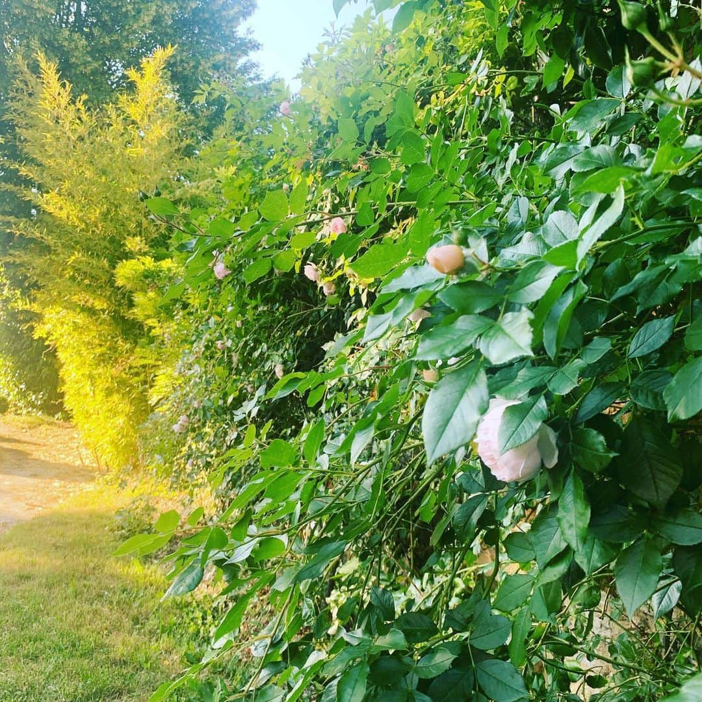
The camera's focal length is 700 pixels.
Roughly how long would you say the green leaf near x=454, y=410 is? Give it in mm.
Approx. 70 mm.
